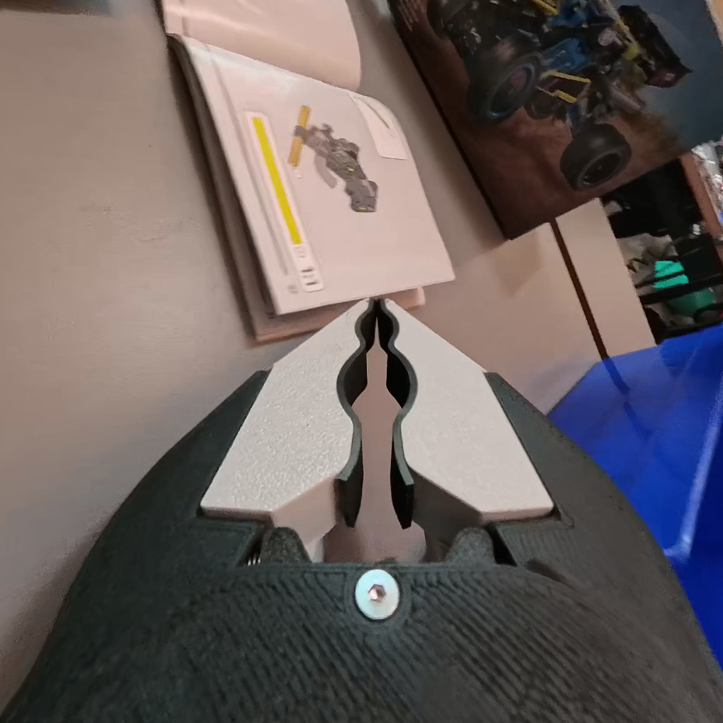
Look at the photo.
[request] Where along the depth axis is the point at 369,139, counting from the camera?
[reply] 18.3 centimeters
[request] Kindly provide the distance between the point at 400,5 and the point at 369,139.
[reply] 14.8 centimeters
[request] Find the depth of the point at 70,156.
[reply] 12.4 centimeters
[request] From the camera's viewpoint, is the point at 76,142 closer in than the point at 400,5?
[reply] yes
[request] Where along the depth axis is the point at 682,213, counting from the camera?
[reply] 120.6 centimeters
